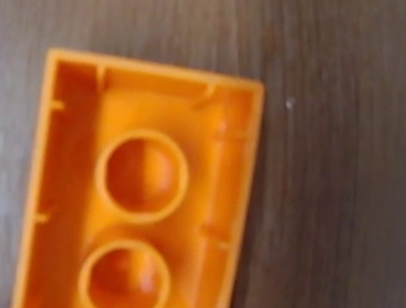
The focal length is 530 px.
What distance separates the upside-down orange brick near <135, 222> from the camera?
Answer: 7.6 centimetres, roughly.
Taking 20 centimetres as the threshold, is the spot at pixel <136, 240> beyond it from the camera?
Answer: no
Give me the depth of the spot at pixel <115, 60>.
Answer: I'd say 7.1 centimetres.
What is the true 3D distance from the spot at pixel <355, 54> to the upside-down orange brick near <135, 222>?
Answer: Around 6.0 centimetres.
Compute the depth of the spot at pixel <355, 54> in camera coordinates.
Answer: Somewhere near 10.4 centimetres.
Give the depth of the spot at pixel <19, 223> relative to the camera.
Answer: Approximately 9.1 centimetres.
